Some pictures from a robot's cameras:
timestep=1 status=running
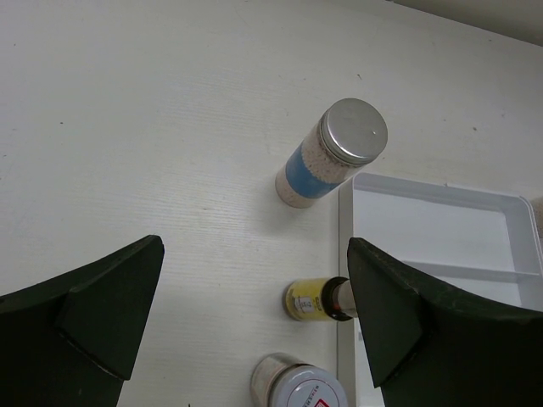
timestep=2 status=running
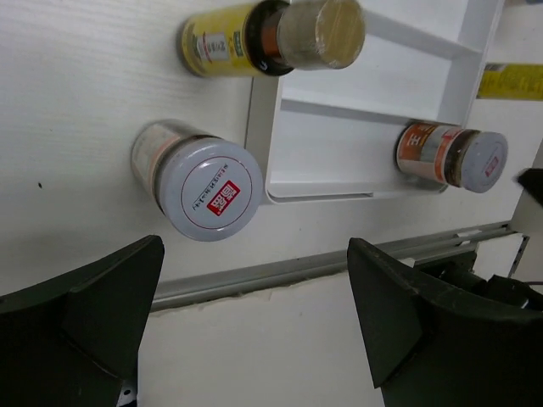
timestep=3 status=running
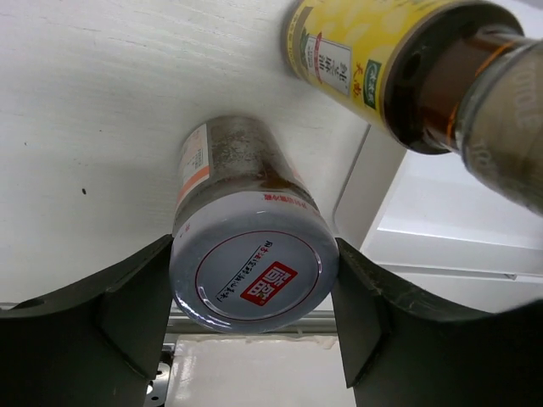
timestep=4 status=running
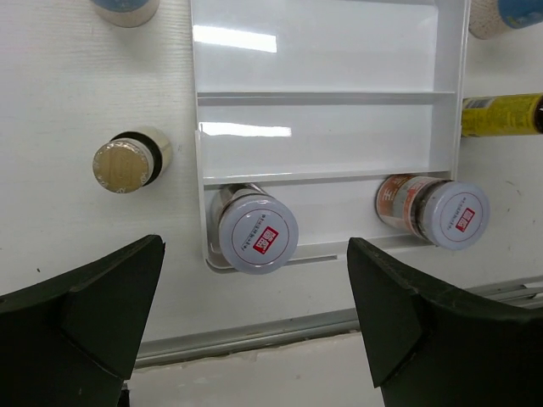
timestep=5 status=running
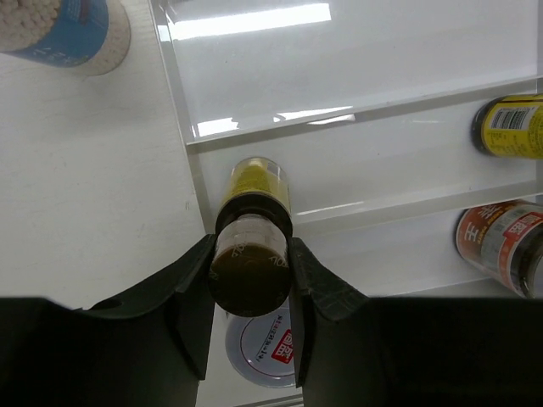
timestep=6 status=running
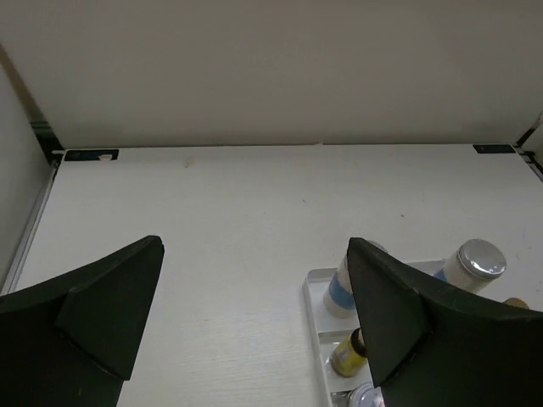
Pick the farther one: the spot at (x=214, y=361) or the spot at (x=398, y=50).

The spot at (x=398, y=50).

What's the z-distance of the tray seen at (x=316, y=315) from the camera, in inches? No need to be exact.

21 inches.

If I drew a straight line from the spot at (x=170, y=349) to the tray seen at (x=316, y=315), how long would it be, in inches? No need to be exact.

9 inches.

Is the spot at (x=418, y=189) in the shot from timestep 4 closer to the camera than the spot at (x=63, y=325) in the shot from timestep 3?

No.

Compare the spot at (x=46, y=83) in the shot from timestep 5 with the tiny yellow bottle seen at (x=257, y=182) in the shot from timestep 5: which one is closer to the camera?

The tiny yellow bottle seen at (x=257, y=182) in the shot from timestep 5.

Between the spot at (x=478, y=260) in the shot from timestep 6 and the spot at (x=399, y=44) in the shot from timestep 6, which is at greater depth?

The spot at (x=399, y=44) in the shot from timestep 6.

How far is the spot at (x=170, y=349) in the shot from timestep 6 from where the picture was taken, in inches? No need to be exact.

19 inches.

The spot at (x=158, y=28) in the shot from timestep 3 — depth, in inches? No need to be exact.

6 inches.

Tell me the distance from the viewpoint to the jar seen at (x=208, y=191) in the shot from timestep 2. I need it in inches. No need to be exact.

7 inches.

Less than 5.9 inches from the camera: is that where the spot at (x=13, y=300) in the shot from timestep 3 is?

No.

